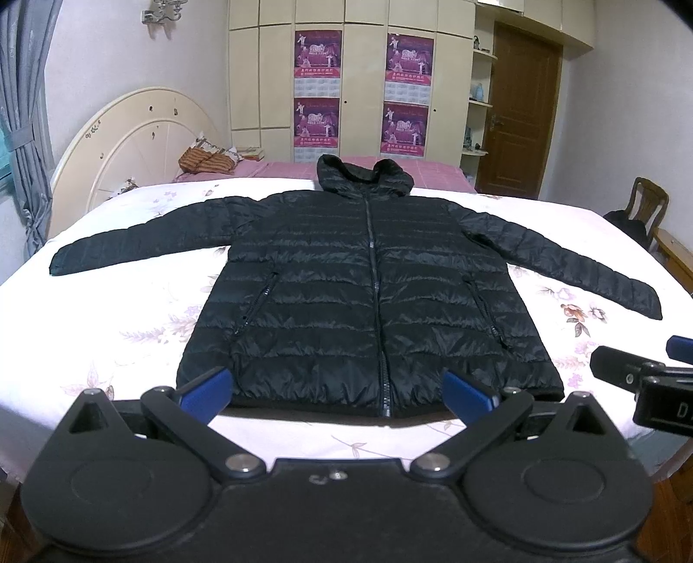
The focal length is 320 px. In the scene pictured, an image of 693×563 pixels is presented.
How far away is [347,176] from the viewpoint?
0.873 meters

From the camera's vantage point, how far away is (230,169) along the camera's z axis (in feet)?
6.393

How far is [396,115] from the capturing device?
2425 mm

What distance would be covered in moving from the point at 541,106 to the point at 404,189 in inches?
125.35

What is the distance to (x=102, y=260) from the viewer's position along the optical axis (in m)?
0.536

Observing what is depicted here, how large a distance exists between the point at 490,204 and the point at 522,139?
9.394ft

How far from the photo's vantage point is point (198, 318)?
414 millimetres

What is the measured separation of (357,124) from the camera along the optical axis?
8.191ft

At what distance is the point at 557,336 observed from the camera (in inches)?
16.55

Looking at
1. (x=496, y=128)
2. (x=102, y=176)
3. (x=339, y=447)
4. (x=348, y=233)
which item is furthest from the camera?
(x=496, y=128)

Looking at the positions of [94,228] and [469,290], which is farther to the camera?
[94,228]

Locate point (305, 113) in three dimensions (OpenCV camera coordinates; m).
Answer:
(-0.301, -1.567, 2.451)

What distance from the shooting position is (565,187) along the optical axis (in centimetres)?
279.2

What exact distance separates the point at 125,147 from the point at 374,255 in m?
1.486

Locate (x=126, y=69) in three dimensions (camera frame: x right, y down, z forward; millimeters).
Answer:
(-1124, -1192, 1092)

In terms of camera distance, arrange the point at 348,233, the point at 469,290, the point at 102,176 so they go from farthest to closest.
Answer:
the point at 102,176, the point at 348,233, the point at 469,290

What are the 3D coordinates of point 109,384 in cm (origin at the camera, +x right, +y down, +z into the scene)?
(-28.6, 10.9, 31.5)

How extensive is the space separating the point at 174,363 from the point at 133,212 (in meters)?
0.631

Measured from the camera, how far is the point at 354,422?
1.011 ft

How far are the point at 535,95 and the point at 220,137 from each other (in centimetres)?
319.6

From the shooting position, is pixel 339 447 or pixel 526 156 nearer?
pixel 339 447

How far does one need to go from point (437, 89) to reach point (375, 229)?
241.1cm

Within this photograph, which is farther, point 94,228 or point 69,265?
point 94,228
